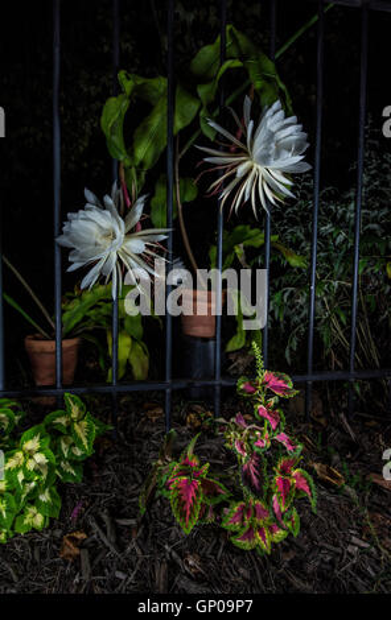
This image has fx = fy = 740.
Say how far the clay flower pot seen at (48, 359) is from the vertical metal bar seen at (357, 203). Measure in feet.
Approx. 3 ft.
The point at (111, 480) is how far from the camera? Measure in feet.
Approx. 6 ft.
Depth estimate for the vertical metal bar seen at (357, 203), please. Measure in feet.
Approx. 6 ft.
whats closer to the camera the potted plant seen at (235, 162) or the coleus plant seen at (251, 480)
The coleus plant.
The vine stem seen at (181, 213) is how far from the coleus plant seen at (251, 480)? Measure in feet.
Approx. 3 ft.
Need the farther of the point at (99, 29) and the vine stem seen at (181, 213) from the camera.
The point at (99, 29).
